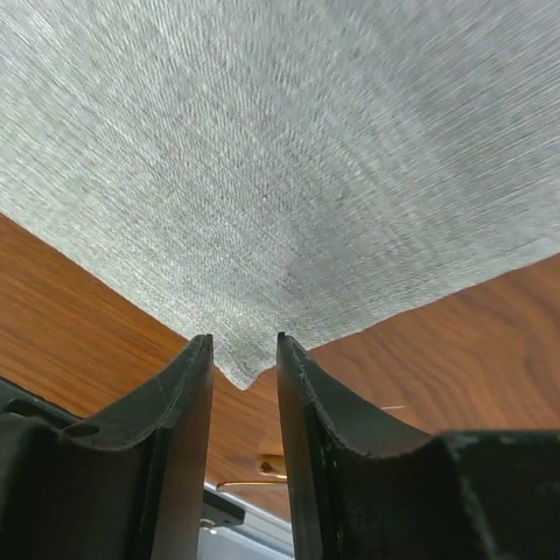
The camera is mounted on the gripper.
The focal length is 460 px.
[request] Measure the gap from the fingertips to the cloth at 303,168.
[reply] 5.9 centimetres
